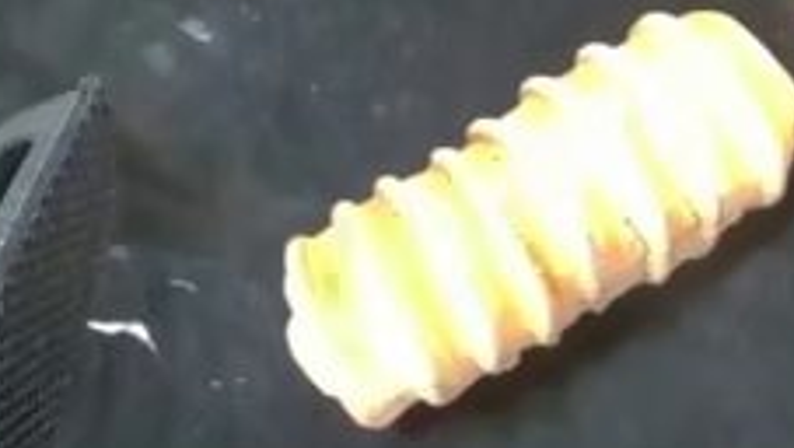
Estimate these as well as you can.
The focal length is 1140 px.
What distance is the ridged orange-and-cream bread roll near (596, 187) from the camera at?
28 centimetres from the camera.
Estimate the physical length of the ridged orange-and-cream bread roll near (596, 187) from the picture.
It's about 15 centimetres long.
